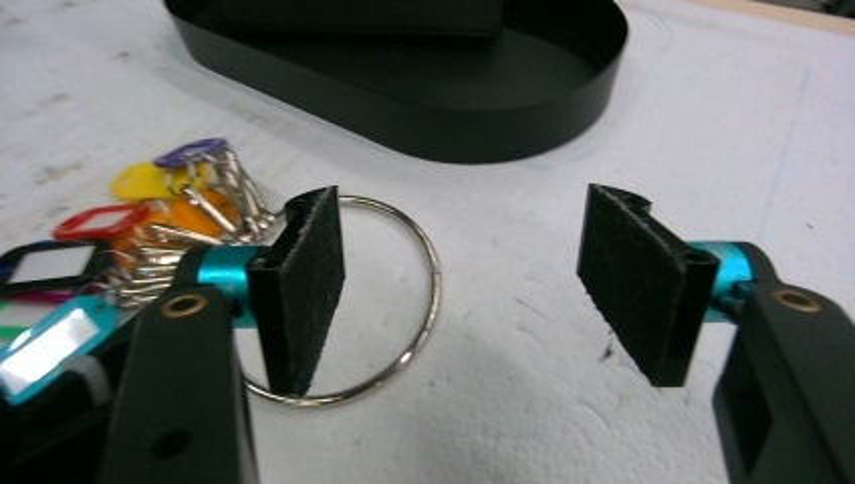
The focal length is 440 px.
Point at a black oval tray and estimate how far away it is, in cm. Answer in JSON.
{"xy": [491, 113], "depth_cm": 18.0}
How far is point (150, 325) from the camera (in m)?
0.067
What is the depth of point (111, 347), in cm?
6.9
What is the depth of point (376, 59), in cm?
26.4
